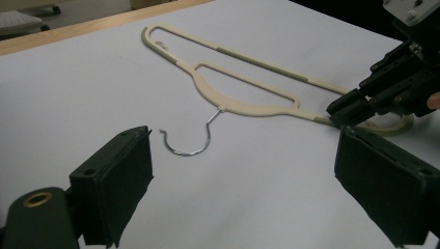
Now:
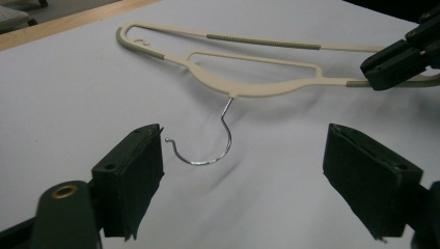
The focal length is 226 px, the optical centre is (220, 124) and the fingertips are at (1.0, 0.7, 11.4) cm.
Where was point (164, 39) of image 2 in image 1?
[180, 44]
